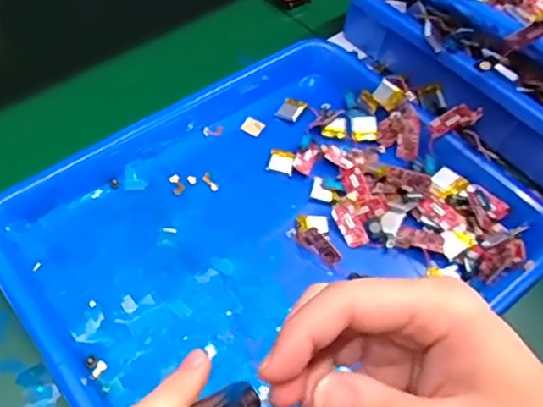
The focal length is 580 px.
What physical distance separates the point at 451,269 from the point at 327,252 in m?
0.084

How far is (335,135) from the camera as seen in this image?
18.37 inches

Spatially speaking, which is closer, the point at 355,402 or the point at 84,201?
the point at 355,402

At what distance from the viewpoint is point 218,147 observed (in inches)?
17.61

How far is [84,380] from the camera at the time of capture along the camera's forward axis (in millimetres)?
326

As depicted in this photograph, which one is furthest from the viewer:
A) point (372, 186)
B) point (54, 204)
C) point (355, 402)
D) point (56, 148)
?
point (56, 148)

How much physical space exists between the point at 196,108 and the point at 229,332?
0.204 metres

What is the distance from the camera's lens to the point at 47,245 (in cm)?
37.4

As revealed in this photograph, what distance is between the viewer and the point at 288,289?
39.0 cm

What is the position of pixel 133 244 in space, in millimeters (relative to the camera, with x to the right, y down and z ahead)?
(-94, 28, 387)

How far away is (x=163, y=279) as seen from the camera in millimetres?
376

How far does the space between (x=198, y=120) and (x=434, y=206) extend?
0.191 metres

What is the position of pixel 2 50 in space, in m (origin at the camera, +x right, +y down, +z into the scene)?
(-0.471, -0.269, 0.940)

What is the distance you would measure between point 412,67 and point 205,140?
0.188m

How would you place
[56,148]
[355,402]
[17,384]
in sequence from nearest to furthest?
1. [355,402]
2. [17,384]
3. [56,148]

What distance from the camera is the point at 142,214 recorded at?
1.315ft

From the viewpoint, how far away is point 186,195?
419mm

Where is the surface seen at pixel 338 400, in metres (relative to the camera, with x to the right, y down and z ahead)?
(0.022, 0.069, 0.216)

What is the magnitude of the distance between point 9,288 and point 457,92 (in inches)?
14.29

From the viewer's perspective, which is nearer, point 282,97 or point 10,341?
point 10,341

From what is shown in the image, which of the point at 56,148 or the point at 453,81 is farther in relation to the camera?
the point at 56,148

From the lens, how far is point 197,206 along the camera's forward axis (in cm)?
41.3

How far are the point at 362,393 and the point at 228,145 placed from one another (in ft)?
0.872
